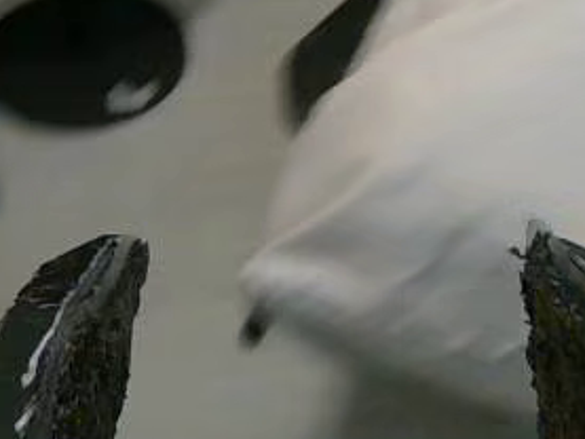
the depth at pixel column 387, row 22?
A: 2.571 metres
B: 0.519 metres
C: 1.509 metres
D: 0.885 metres
Answer: B
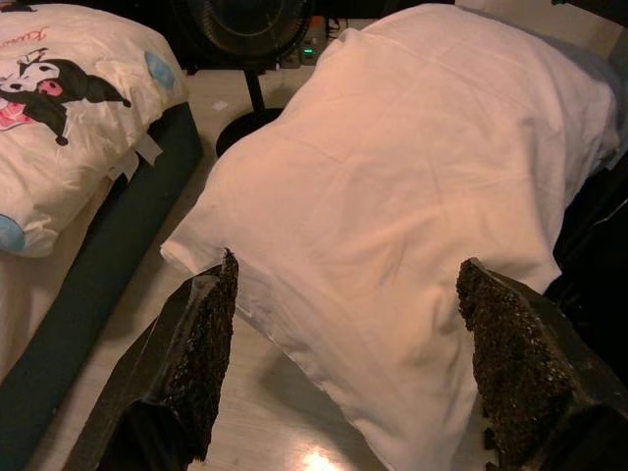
the depth at pixel column 595, row 66?
A: 0.264 metres
B: 0.163 metres
C: 0.428 metres
Answer: C
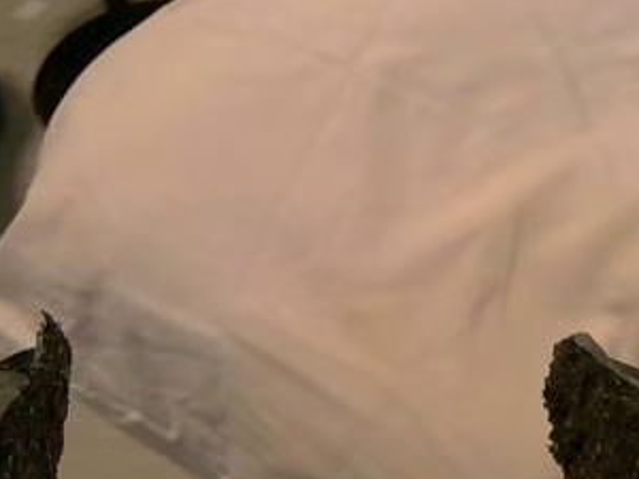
the depth at pixel column 625, row 126?
A: 0.071 metres
B: 0.150 metres
C: 0.668 metres
D: 0.316 metres
Answer: D
